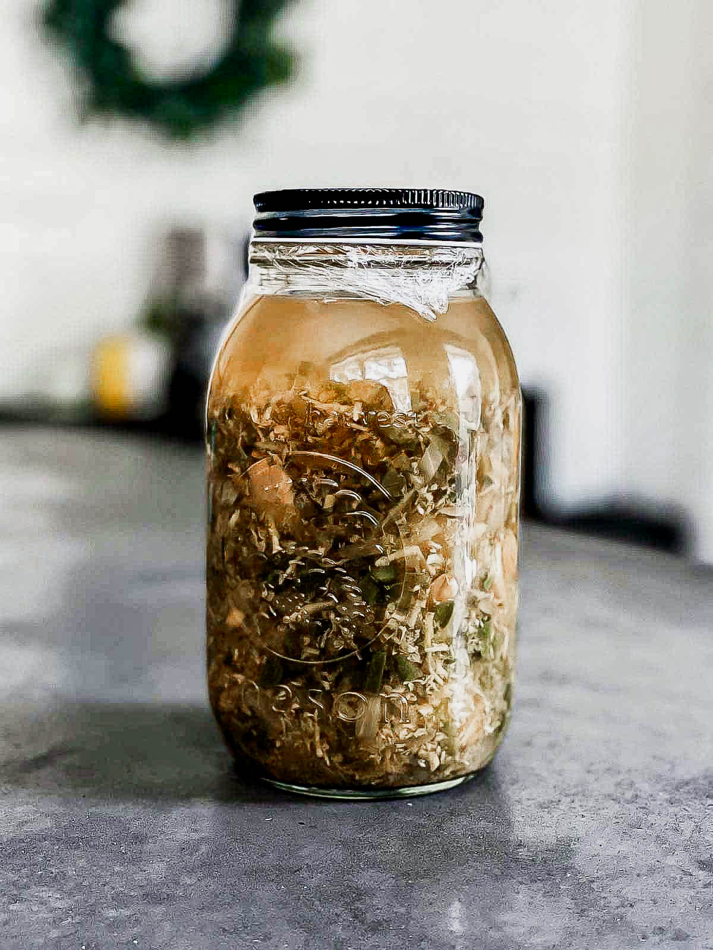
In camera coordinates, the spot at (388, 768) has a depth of 21.1 inches.
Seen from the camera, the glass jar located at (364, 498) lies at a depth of 20.5 inches.
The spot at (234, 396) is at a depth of 21.3 inches.
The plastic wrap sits 21.1 inches from the camera.
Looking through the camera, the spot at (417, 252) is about 21.1 inches away.
